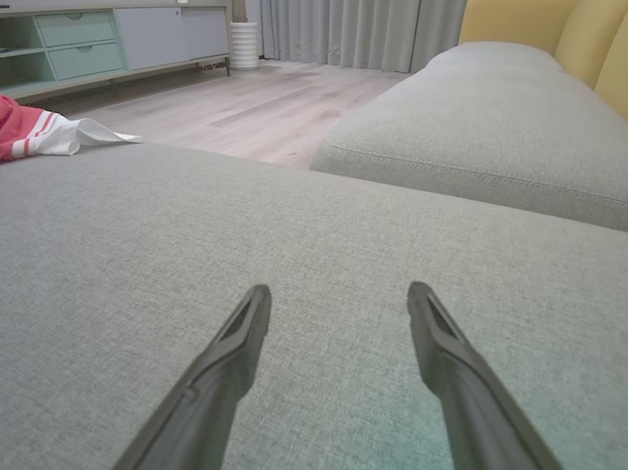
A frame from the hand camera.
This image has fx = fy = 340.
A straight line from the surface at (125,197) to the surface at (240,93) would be 2413 millimeters long.
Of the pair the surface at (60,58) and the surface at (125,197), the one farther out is the surface at (60,58).
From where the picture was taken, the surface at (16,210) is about 265 millimeters away.
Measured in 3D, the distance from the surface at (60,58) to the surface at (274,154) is 1331 millimeters.
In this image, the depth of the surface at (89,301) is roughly 176 millimeters.
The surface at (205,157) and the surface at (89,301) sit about 241 millimeters from each other.
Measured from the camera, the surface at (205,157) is 386 millimeters away.
